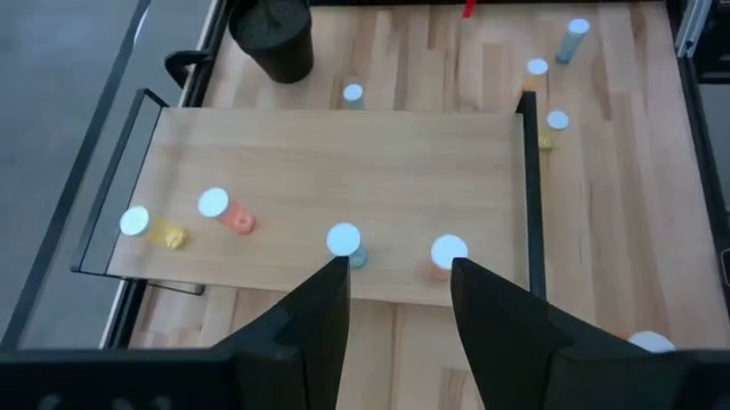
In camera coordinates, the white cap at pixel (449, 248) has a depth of 27.2 cm.
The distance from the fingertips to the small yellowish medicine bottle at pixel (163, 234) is 31.5 cm.
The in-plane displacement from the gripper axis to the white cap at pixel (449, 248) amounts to 4.9 cm to the right and 6.5 cm down.
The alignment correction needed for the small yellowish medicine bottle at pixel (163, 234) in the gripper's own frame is 20.5 cm to the left and 8.7 cm down.
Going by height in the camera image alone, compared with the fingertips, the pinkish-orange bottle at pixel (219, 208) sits higher.
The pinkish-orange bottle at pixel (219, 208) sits 30.4 cm from the camera.
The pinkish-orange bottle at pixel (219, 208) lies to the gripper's left.
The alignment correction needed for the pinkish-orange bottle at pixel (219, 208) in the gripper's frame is 13.3 cm to the left and 4.9 cm down.
